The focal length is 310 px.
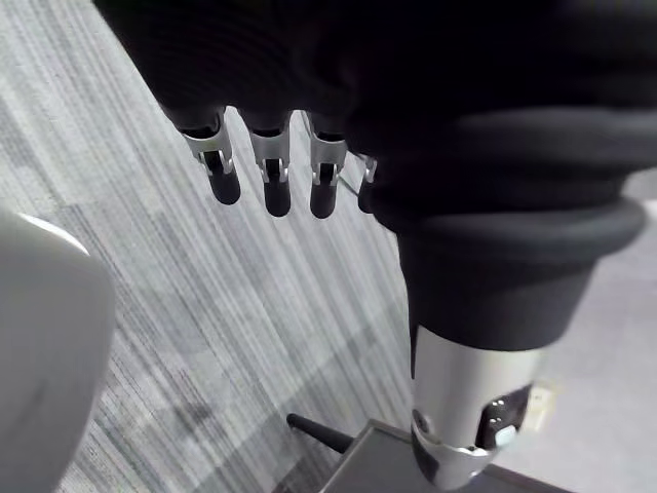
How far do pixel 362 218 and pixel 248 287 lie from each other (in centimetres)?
40.4

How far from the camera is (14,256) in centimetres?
16.1

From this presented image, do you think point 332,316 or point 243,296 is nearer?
point 243,296

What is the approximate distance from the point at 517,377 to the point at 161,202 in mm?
660

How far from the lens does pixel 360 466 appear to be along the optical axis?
0.492 m

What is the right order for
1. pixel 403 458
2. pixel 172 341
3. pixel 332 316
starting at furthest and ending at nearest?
1. pixel 332 316
2. pixel 172 341
3. pixel 403 458

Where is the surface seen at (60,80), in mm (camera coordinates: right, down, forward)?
(-449, -285, 500)

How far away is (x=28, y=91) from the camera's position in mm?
474

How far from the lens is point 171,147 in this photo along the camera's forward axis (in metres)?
0.610

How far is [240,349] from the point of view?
2.240 ft

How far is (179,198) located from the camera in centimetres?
61.5

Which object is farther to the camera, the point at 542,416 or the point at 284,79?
the point at 542,416

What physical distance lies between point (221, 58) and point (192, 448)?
728mm

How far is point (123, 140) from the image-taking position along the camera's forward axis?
0.556 m

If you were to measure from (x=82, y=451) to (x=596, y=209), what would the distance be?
70.6cm

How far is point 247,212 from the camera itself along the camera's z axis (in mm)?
714

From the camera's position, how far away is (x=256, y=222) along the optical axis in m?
0.726

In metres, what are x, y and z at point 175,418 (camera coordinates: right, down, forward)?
(-0.304, 0.307, 0.587)

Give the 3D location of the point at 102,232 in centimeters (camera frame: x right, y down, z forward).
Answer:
(-39.8, -4.0, 52.9)

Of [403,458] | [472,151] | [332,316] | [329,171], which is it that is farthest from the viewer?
[332,316]

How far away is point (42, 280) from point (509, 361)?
0.227 meters

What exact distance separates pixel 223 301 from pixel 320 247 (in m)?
0.289

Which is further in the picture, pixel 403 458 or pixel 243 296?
pixel 243 296
